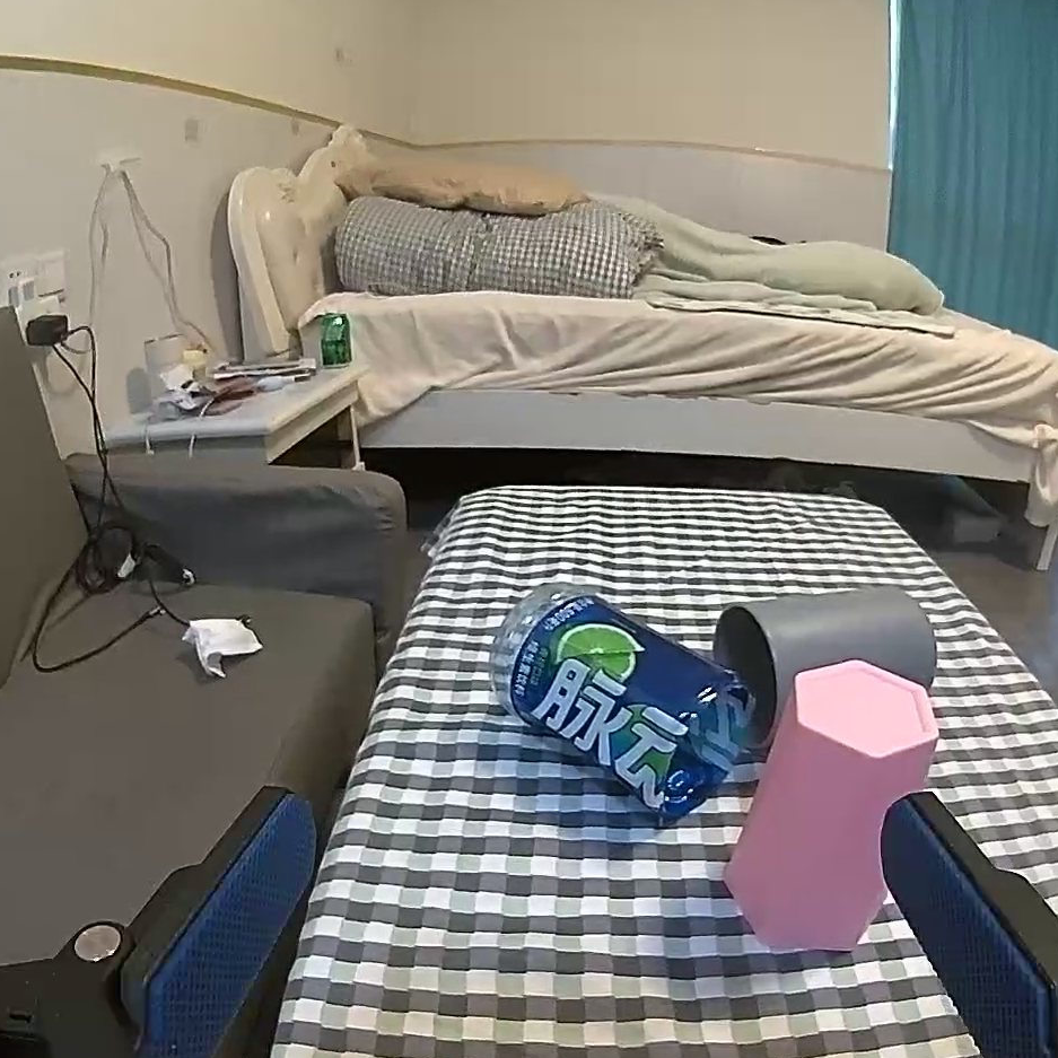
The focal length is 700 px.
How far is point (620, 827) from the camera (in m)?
0.28
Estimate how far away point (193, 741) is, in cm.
59.6
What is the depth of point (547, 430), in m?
1.54
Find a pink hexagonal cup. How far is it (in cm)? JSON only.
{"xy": [856, 734], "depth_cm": 19.9}
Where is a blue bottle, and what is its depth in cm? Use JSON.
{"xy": [649, 709], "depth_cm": 26.6}
